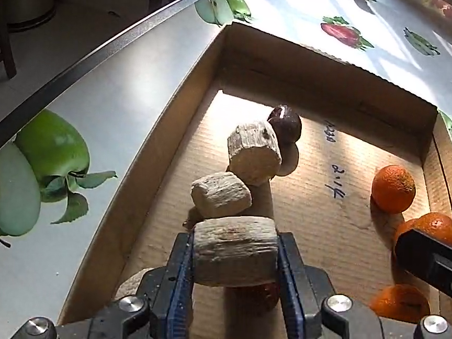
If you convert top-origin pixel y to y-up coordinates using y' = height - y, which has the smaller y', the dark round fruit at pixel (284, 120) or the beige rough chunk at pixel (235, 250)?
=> the beige rough chunk
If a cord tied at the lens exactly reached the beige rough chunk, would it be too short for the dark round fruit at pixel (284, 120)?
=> yes
